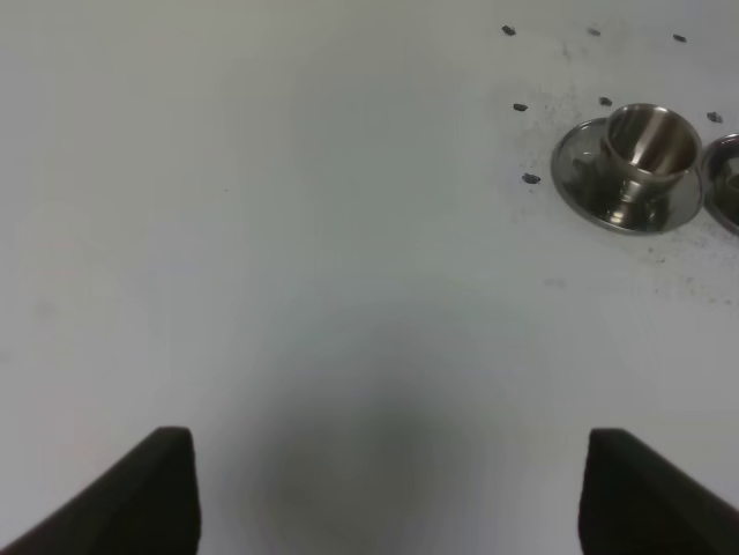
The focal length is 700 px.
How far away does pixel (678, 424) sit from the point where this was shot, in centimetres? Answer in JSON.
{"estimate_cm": 35.3}

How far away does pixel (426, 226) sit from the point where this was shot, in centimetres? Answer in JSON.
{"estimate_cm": 40.9}

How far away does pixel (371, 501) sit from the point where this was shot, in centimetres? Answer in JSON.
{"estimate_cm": 32.5}

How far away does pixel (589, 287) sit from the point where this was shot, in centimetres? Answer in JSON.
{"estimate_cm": 39.3}

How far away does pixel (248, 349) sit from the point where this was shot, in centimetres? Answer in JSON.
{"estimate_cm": 36.1}

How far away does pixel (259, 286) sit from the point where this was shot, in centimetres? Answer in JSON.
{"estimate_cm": 38.0}

